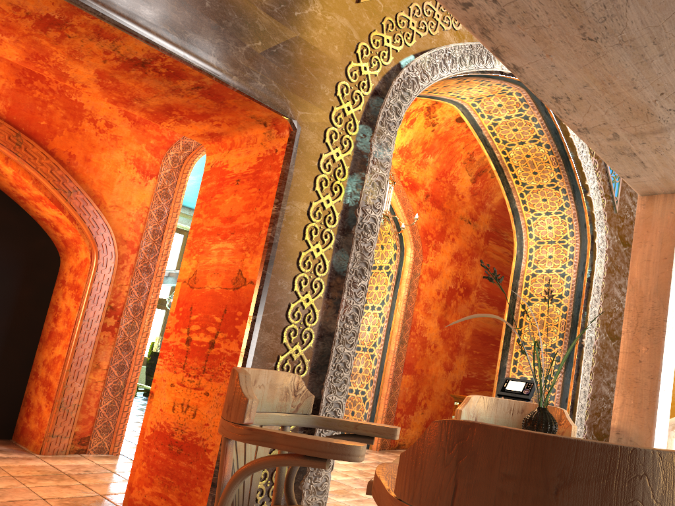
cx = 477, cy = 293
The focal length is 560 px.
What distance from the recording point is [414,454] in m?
1.03

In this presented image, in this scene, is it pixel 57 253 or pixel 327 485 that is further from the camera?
pixel 57 253

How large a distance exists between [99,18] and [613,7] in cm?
251

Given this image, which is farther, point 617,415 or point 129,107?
point 129,107

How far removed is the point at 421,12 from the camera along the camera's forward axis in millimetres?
4508

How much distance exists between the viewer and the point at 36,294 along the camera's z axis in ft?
19.2

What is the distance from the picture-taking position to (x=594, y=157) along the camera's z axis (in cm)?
712

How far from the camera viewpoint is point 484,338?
10774 millimetres

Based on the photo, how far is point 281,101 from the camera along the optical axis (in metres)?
3.54

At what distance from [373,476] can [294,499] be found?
4463mm

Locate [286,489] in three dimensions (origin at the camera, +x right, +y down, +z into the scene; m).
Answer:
(-0.75, 0.80, 2.28)

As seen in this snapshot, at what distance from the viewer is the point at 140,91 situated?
351 centimetres

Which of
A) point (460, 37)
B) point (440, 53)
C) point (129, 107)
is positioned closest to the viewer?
point (129, 107)

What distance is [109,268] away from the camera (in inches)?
222

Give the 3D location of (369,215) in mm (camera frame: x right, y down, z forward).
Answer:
(-749, -554, 4014)

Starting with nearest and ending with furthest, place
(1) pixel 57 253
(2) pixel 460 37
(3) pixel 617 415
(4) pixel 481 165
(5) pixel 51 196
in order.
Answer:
1. (3) pixel 617 415
2. (2) pixel 460 37
3. (5) pixel 51 196
4. (1) pixel 57 253
5. (4) pixel 481 165

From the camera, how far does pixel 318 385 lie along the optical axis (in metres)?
3.84

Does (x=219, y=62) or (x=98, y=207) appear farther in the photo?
(x=98, y=207)

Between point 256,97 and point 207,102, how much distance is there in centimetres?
37

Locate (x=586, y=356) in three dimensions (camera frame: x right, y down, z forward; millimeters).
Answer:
(1400, 777, 6863)

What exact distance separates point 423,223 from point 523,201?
2.40 meters

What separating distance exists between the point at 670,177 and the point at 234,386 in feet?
7.80

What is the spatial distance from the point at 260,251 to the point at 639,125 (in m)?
2.38
